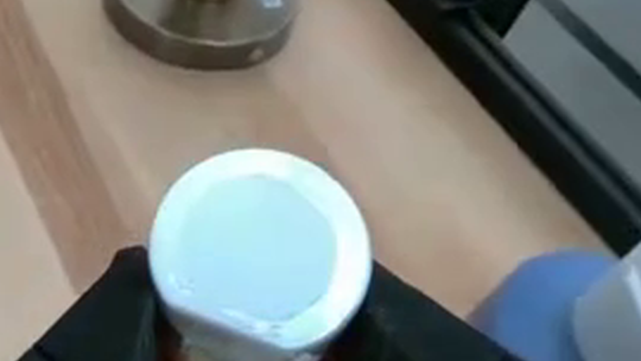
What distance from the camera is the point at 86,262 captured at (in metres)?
0.283

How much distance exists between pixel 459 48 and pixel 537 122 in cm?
5.4

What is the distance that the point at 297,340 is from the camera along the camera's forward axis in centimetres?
8.9

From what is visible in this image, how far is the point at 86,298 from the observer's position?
3.39 inches

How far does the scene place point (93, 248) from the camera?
28.7 cm

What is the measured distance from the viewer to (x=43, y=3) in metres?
0.356

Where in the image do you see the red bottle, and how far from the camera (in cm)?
[252, 276], 9.1 cm

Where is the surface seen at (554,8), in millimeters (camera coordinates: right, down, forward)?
(572, -434, 2068)

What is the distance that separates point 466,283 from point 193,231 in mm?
256

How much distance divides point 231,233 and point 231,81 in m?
0.276

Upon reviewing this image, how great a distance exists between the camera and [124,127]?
0.327 meters

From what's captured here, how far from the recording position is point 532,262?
16.8cm

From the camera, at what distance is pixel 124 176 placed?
1.021 feet

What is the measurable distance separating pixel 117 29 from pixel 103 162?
0.079m

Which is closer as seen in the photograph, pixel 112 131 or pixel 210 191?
pixel 210 191

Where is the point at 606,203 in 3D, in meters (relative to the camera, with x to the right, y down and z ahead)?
(0.123, 0.009, 0.369)

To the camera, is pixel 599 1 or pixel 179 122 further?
pixel 599 1

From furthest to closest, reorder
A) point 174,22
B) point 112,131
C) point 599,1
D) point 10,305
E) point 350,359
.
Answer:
point 599,1 > point 174,22 > point 112,131 > point 10,305 > point 350,359
